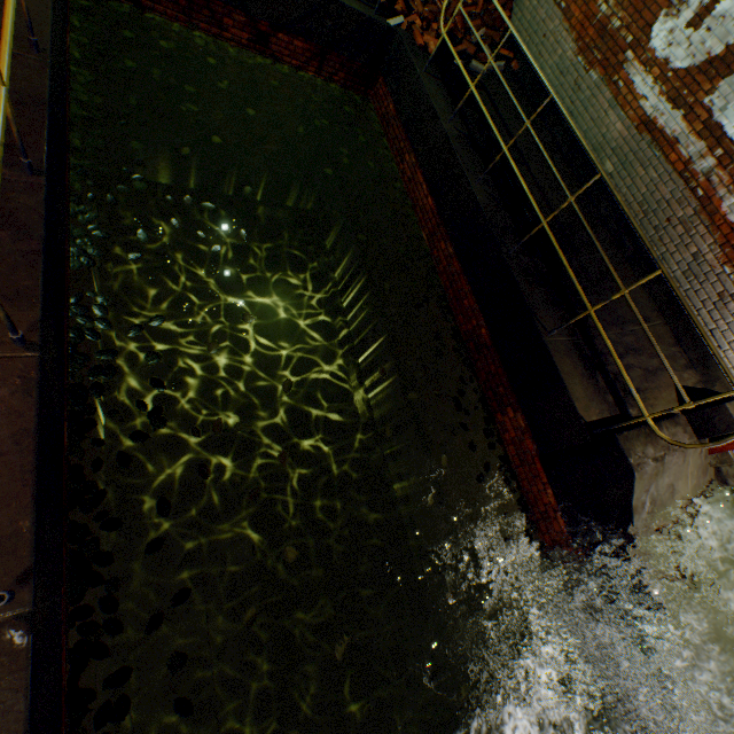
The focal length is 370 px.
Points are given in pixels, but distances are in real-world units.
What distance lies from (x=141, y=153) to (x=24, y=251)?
659cm

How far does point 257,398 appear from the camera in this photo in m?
7.77

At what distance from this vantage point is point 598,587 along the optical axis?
4.04 m

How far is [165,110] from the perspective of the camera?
21.8 feet

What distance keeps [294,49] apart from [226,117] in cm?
175

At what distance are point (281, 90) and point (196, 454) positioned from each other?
6912 mm

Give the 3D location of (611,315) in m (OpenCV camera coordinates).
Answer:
(3.46, -0.72, 5.18)

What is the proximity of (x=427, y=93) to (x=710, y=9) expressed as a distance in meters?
3.66

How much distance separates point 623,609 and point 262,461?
593cm

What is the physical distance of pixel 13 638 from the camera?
156 centimetres

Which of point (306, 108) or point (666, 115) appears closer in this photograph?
point (666, 115)

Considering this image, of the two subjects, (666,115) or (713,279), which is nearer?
(713,279)

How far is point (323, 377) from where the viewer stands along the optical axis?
8305mm

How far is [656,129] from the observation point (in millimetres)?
5270

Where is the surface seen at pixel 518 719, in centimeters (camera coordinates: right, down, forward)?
(220, 511, 532)

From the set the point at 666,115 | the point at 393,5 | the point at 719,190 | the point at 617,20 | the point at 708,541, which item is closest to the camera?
the point at 708,541

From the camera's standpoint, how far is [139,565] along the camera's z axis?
17.5 feet

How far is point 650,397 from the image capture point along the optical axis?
4750 mm

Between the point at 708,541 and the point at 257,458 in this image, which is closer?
the point at 708,541

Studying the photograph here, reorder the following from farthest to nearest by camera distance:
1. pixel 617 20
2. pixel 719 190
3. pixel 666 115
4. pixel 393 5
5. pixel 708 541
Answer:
pixel 393 5, pixel 617 20, pixel 666 115, pixel 719 190, pixel 708 541

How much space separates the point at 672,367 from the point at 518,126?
15.5ft

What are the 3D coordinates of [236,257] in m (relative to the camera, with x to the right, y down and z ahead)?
(-3.12, -2.63, 8.80)

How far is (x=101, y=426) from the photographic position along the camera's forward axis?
5285 mm
